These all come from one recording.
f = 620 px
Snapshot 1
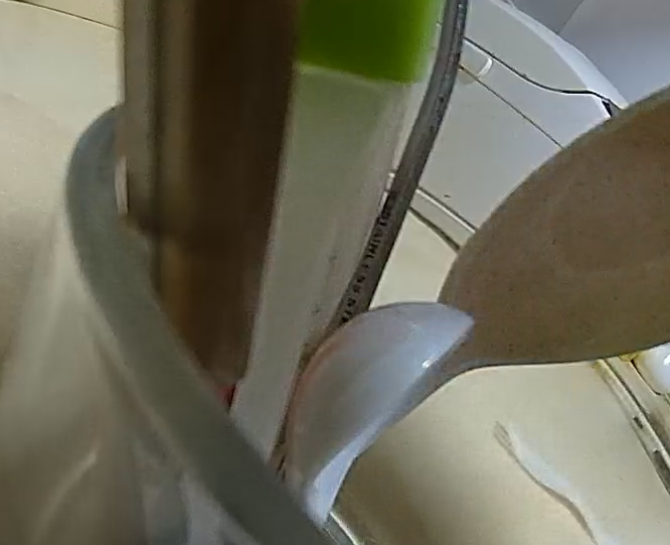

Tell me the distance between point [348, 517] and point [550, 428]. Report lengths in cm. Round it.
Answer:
Roughly 22 centimetres in a straight line.
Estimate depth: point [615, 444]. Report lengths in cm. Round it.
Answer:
45 centimetres.
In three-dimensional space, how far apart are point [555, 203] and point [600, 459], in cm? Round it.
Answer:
I get 38 centimetres.
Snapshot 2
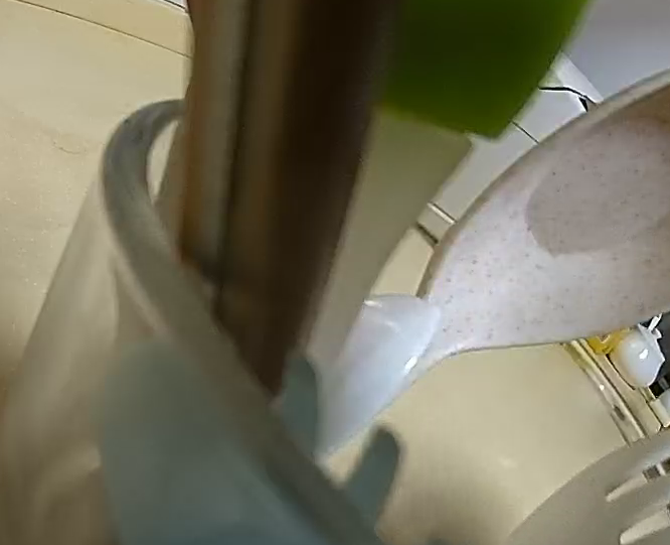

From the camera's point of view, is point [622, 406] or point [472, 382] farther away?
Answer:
Point [622, 406] is farther.
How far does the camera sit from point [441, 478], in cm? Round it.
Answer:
26 centimetres from the camera.
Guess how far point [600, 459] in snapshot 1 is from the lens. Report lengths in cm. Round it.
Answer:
About 39 centimetres.
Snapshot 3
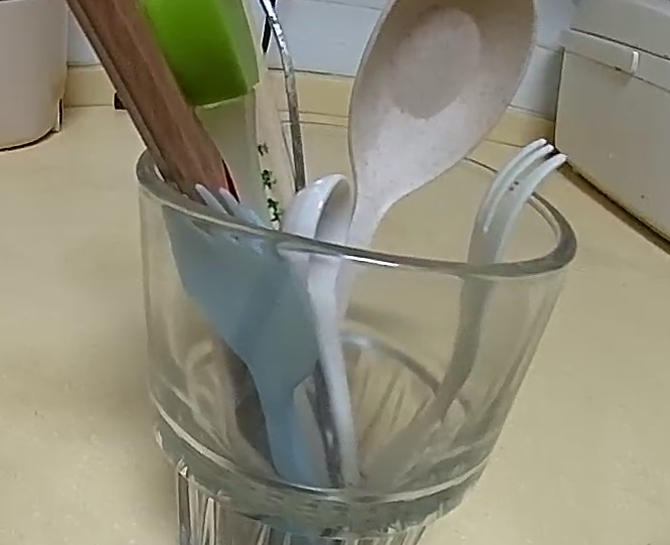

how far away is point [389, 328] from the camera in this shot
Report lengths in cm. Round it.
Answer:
Maybe 9 centimetres.
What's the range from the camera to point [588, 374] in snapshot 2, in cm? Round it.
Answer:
62 centimetres, roughly.
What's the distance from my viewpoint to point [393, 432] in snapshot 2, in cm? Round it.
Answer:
It's about 26 centimetres away.
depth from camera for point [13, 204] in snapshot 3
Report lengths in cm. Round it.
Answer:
35 centimetres from the camera.
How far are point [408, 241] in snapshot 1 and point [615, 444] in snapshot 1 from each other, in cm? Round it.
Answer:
I get 23 centimetres.
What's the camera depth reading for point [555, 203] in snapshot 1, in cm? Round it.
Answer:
I'd say 8 centimetres.
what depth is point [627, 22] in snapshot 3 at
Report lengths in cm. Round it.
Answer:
It's roughly 48 centimetres from the lens.
